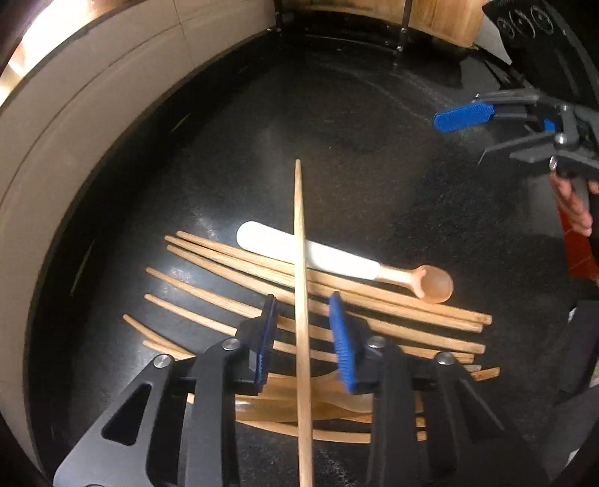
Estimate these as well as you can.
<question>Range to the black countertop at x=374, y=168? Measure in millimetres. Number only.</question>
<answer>175</answer>
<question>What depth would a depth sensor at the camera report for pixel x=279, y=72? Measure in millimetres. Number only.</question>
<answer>255</answer>
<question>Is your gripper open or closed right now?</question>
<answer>My gripper is open, with a gap between its two fingers.</answer>
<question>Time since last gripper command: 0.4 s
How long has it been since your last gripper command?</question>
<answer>It has been 0.4 s since my last gripper command.</answer>
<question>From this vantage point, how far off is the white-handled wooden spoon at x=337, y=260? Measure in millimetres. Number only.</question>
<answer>138</answer>
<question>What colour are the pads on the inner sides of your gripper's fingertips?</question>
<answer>The pads on my fingertips are blue.</answer>
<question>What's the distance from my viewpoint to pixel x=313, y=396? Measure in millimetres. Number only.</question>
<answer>95</answer>
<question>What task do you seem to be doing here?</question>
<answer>I seem to be picking up or sorting chopsticks on a dark surface.</answer>
